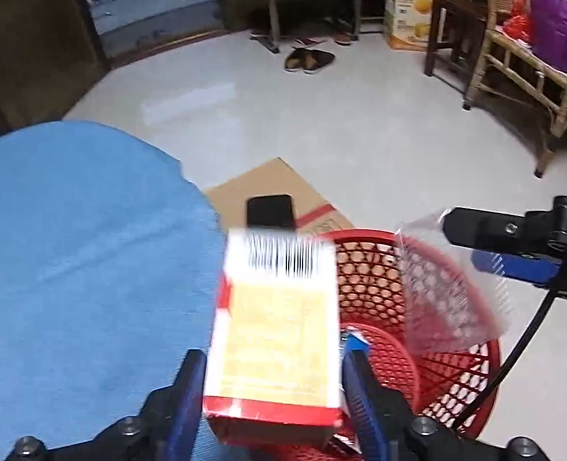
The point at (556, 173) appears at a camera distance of 1.2 metres.
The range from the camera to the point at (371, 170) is 1.3 metres.
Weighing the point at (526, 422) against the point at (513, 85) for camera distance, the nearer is the point at (526, 422).
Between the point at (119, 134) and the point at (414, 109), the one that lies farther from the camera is the point at (414, 109).
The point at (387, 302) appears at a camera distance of 0.4 metres.
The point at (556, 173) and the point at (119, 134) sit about 1.6 metres from each other.
